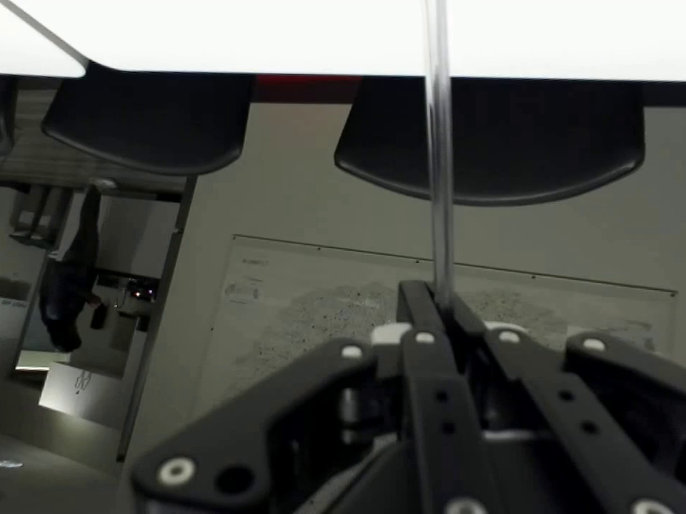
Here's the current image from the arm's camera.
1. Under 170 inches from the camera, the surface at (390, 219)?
yes
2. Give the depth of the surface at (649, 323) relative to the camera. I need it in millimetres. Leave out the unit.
1514
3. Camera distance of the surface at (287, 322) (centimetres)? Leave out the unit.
197.7
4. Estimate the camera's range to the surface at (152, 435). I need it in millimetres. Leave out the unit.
2062
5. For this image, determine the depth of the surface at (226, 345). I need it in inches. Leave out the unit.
80.4
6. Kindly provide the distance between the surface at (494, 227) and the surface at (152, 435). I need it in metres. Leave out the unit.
1.527
